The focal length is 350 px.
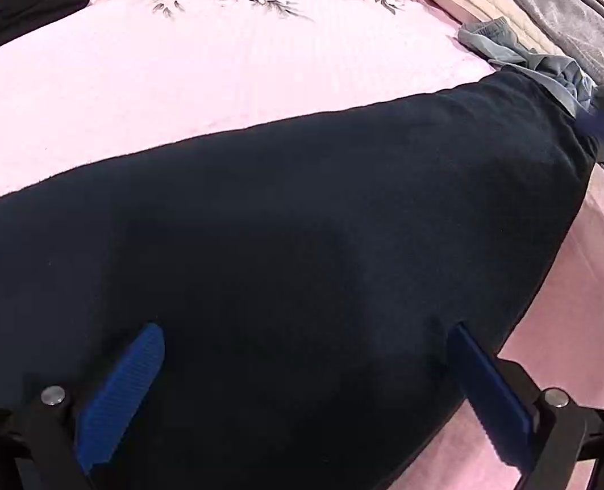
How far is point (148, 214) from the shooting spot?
0.424ft

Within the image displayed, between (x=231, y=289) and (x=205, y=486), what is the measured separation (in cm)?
7.0

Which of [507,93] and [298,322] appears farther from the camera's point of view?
[507,93]

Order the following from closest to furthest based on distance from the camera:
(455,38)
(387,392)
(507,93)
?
(387,392), (507,93), (455,38)

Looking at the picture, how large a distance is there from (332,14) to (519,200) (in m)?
0.254

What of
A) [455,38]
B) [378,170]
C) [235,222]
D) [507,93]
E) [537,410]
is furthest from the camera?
[455,38]

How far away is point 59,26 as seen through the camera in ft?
0.665

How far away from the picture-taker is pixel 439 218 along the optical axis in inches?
6.02

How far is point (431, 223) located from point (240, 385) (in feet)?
0.346

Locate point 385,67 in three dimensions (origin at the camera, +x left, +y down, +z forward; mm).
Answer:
(-69, -146, 256)

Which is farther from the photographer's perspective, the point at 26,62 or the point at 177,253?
the point at 26,62

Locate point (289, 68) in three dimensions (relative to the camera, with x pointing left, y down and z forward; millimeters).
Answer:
(9, -124, 225)

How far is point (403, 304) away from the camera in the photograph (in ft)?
0.425

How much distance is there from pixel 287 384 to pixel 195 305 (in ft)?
0.137

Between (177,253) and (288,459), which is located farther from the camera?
(177,253)

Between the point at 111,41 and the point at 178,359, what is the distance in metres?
0.240

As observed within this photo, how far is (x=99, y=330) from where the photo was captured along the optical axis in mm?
107

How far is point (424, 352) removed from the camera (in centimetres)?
12.0

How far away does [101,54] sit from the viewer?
0.197 m

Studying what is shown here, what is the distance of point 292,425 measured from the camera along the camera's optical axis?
0.104 meters

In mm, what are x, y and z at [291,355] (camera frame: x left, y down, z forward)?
(3, 38, 116)

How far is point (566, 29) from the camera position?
0.317 metres

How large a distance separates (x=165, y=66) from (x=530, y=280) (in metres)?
0.256
